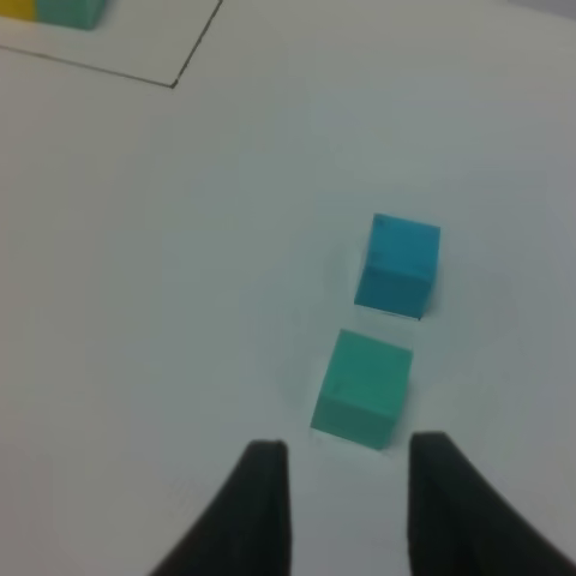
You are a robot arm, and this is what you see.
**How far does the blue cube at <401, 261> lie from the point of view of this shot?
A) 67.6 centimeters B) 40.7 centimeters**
B

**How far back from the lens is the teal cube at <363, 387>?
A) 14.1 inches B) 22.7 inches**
A

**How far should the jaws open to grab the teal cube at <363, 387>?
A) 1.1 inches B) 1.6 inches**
B

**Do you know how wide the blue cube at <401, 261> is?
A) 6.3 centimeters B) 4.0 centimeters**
B

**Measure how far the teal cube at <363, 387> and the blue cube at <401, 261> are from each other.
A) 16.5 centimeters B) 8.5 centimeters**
B

